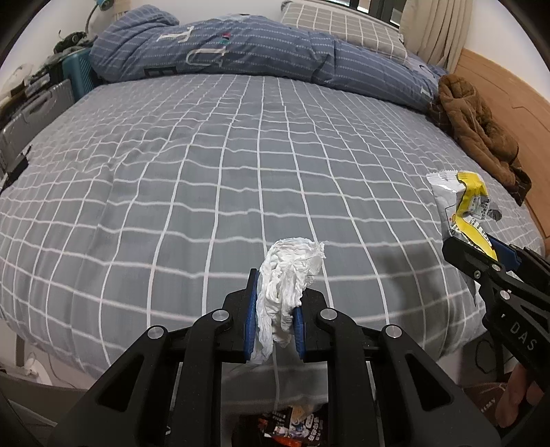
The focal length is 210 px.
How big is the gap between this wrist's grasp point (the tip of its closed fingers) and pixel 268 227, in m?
0.079

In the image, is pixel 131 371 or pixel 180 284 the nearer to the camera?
pixel 131 371

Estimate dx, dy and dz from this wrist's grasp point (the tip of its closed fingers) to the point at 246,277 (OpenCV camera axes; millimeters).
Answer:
(-21, 6, 33)

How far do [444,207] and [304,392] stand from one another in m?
0.170

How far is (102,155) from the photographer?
0.793ft

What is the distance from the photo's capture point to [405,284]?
0.546 feet

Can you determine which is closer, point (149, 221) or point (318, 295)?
point (318, 295)

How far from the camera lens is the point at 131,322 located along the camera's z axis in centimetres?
12.5

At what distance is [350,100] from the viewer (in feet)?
1.946

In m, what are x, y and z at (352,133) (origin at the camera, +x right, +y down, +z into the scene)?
(0.158, -0.186, 0.374)

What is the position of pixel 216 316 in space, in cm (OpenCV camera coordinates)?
(-2.1, 3.4, 7.3)

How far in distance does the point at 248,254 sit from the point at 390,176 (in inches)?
10.09

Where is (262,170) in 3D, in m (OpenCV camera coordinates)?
(-0.013, -0.069, 0.257)

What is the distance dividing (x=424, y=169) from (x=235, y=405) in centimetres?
47.9

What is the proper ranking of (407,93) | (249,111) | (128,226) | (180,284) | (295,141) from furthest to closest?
1. (407,93)
2. (249,111)
3. (295,141)
4. (128,226)
5. (180,284)

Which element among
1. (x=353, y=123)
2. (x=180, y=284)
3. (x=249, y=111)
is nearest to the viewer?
(x=180, y=284)

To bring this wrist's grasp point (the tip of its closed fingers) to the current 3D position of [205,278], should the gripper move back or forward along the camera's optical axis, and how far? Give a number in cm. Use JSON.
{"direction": "forward", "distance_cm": 2.7}

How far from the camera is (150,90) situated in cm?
48.7

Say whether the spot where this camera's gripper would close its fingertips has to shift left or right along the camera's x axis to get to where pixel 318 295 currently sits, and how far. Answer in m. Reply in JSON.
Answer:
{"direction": "right", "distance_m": 0.021}

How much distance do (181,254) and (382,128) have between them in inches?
20.96

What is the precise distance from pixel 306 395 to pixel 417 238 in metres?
0.206

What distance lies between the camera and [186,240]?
7.01 inches

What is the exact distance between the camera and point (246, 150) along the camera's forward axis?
280mm

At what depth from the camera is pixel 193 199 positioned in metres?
0.211

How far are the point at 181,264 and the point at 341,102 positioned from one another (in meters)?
0.633

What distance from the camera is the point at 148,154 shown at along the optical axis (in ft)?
0.810

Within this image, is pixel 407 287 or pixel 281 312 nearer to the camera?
pixel 281 312
